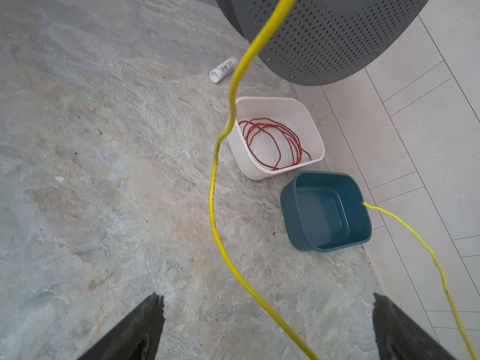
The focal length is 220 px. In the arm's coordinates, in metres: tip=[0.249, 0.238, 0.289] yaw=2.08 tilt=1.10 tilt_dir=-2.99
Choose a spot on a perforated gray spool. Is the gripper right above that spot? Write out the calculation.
Perforated gray spool: pixel (354, 9)
Where the gripper would land: (142, 317)
Gap right in the image ≈ 0.046 m
Gap up in the image ≈ 0.189 m
Image right, in the arm's axes = (cos(yaw), sin(yaw)) = (cos(2.08), sin(2.08)) = (-0.487, 0.873)
Image up, in the arm's axes = (-sin(yaw), cos(yaw)) = (-0.873, -0.487)
Move = gap right * image right + gap up * image up = 0.046 * (-0.487, 0.873) + 0.189 * (-0.873, -0.487) = (-0.187, -0.052) m
New position = tip + move = (0.249, 0.238) + (-0.187, -0.052) = (0.062, 0.186) m
Distance to move = sqrt((-0.187)^2 + (-0.052)^2) = 0.194 m
Lined up (within 0.02 m)? 0.194 >= 0.02, so no
